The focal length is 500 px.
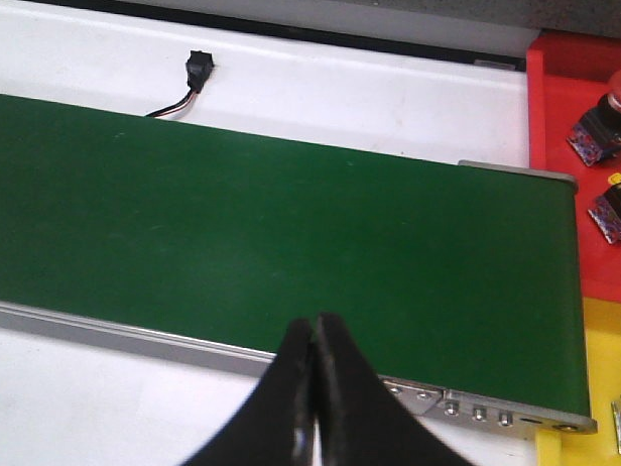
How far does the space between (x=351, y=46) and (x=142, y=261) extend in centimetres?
30.9

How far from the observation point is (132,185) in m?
0.327

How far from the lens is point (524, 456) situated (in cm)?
31.4

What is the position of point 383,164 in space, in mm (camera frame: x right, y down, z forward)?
(49, -46, 334)

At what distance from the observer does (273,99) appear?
0.455 metres

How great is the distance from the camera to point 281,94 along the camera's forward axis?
458 millimetres

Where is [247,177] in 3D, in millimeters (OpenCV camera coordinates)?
(-42, -37, 330)

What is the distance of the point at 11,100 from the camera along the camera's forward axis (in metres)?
0.364

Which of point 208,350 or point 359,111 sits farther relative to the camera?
point 359,111

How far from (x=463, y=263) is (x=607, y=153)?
0.189m

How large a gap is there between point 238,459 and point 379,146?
38.5cm

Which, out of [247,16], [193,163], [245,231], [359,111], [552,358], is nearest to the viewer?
[552,358]

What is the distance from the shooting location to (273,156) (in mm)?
337

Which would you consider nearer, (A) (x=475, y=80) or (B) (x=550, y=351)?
(B) (x=550, y=351)

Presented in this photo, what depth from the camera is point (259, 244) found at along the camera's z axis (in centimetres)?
30.7

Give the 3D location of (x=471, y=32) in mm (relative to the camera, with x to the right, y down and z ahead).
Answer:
(147, -183, 454)

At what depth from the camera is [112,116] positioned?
35.3 cm

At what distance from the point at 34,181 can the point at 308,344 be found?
29.9cm

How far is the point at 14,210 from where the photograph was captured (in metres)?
0.318

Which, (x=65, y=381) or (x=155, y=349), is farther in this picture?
(x=65, y=381)

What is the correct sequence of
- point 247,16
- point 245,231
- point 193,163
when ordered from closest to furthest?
1. point 245,231
2. point 193,163
3. point 247,16

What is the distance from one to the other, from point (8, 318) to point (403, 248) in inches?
9.70

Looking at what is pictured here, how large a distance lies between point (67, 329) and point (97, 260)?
0.046 metres
